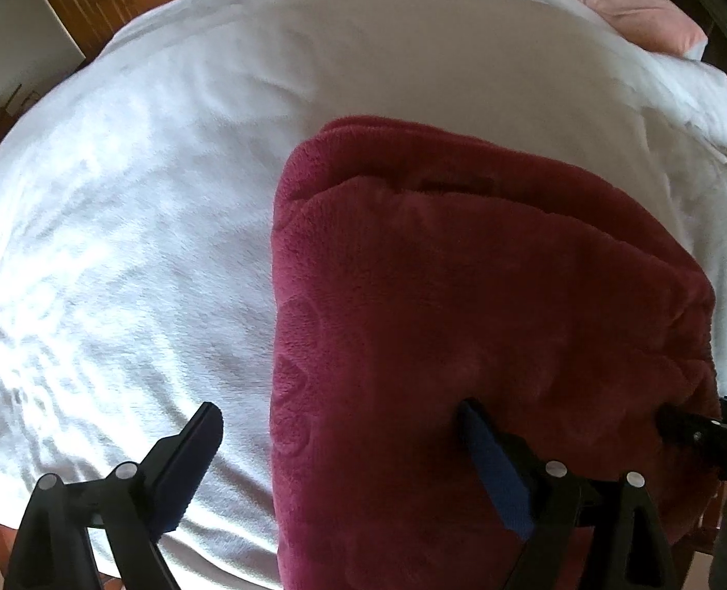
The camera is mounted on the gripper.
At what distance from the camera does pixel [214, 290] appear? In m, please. 0.206 m from the camera.
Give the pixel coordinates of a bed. [102, 222]
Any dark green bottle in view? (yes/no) no
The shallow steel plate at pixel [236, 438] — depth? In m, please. I can't answer that: there isn't a shallow steel plate in the photo.
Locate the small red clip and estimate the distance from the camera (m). I can't tell, because I don't see any small red clip.
